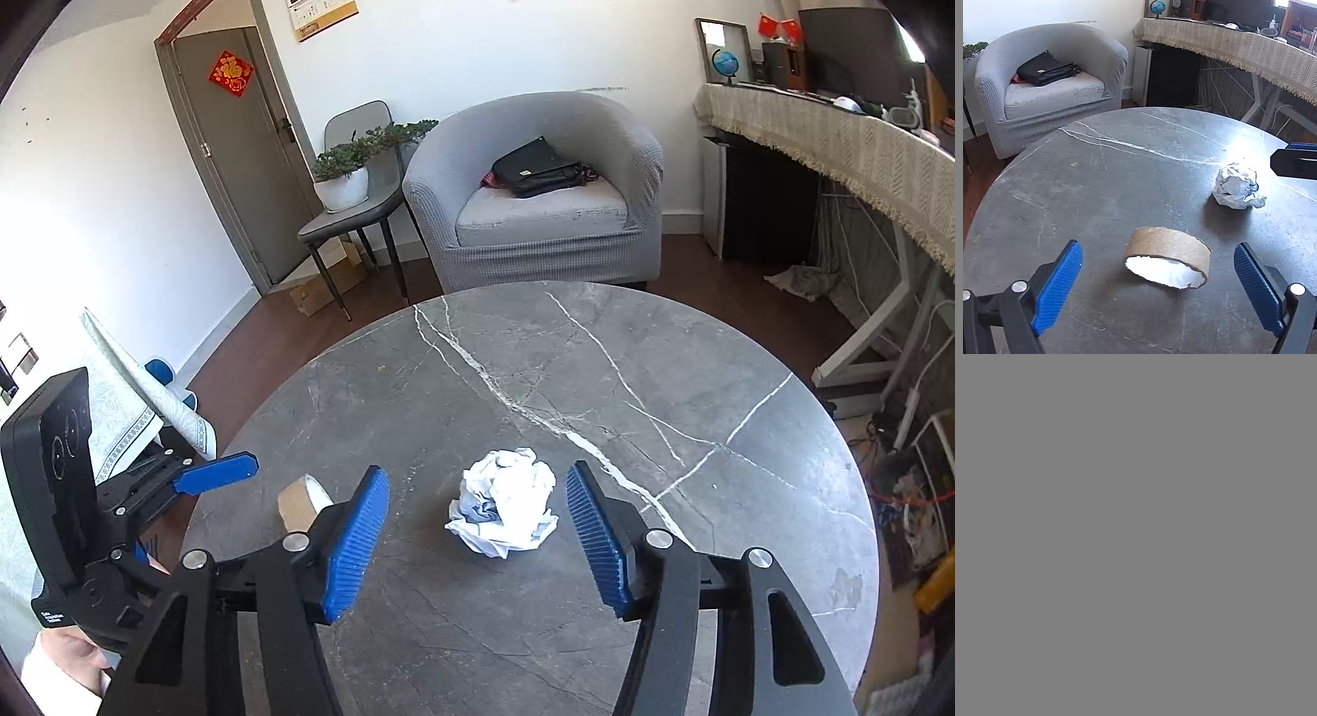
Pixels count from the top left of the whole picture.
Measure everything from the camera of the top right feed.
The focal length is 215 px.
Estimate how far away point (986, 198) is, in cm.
17.1
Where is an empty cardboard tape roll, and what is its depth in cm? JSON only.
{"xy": [1168, 256], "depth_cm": 11.5}
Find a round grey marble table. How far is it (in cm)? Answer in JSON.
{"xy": [1124, 171], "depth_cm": 22.6}
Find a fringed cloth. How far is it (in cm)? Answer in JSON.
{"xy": [1263, 51], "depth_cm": 68.5}
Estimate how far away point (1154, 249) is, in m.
0.12
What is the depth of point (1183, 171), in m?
0.24
